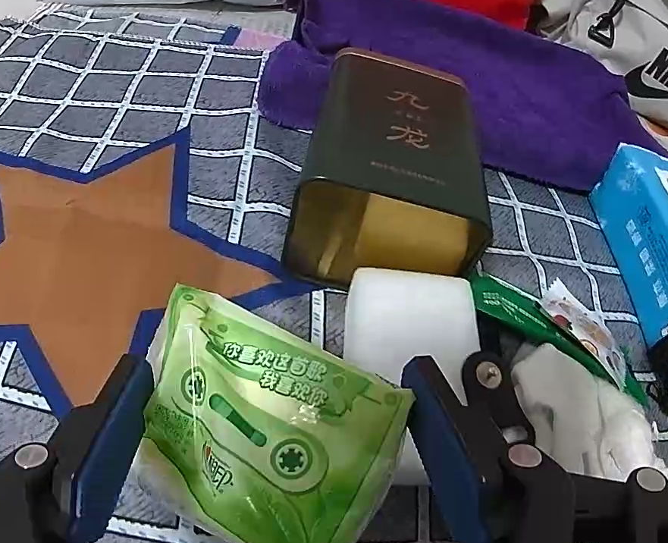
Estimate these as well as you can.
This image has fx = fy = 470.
Q: distance between the surface at (11, 85) and the surface at (529, 42)?
Options: 47.9cm | 101.8cm | 22.6cm | 216.4cm
47.9cm
Which has more distance from the camera: the surface at (529, 42) or the surface at (11, 85)?
Options: the surface at (11, 85) | the surface at (529, 42)
the surface at (529, 42)
what is distance between the surface at (555, 201) and the surface at (143, 140)
Options: 27.3cm | 40.8cm
27.3cm
Looking at this photo, what's the depth of the surface at (143, 140)?
Options: 13.5cm | 24.6cm | 7.4cm
24.6cm
The surface at (179, 525) or the surface at (202, 454): which one is farther away from the camera?
Options: the surface at (179, 525) | the surface at (202, 454)
the surface at (179, 525)
